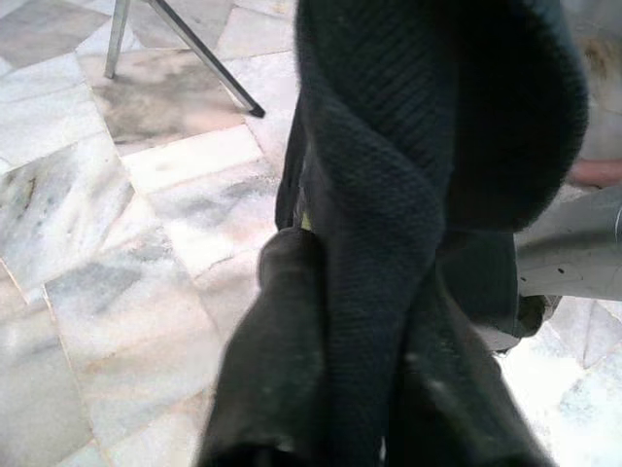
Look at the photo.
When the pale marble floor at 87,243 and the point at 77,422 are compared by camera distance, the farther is the pale marble floor at 87,243.
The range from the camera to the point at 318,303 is 6.4 centimeters.
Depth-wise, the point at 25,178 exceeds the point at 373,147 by 84.1 centimeters.
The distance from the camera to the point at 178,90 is 100.7 centimeters.
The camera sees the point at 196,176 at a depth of 90.7 centimeters.
